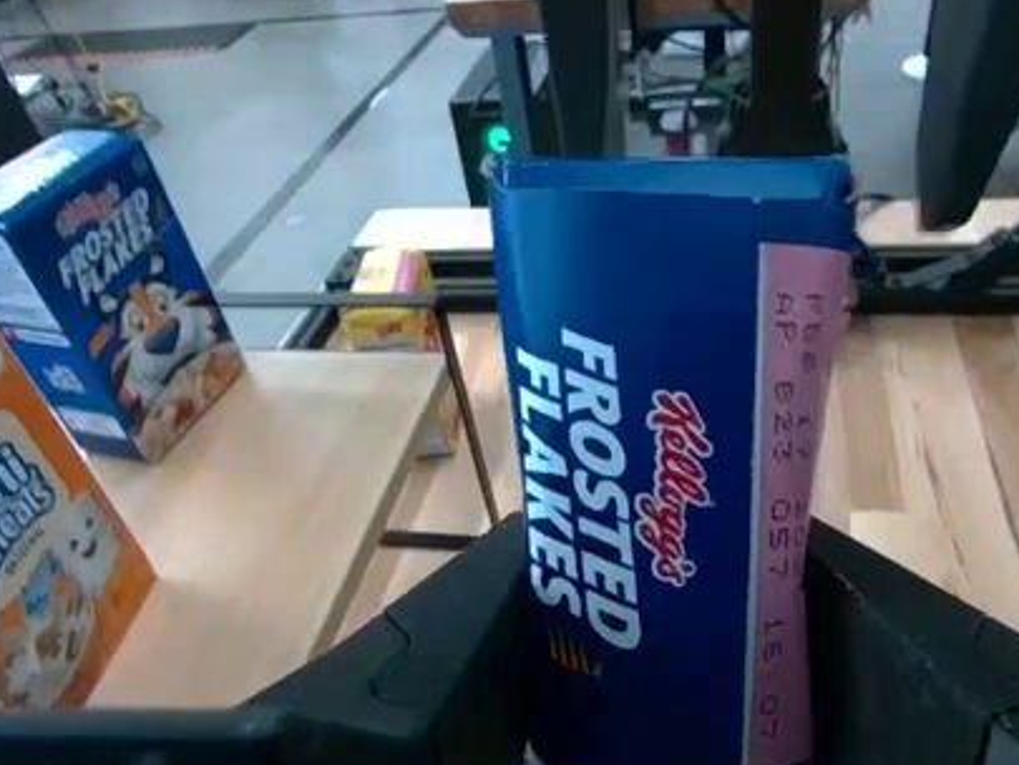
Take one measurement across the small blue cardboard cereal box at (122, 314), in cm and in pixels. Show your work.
Real span ≈ 12.6 cm
Edges: (16, 159), (196, 420)
Apparent span = sqrt((196 - 16)^2 + (420 - 159)^2) = 317 px
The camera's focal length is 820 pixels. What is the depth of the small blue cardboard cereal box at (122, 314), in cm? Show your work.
Distance = focal length * real span / apparent span = 820 * 12.6 / 317 = 32.6 cm
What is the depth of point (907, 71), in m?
3.185
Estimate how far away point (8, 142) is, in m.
2.971
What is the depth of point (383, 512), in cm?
33.2
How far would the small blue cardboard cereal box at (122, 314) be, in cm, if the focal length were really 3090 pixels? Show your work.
Distance = focal length * real span / apparent span = 3090 * 12.6 / 317 = 122.8 cm
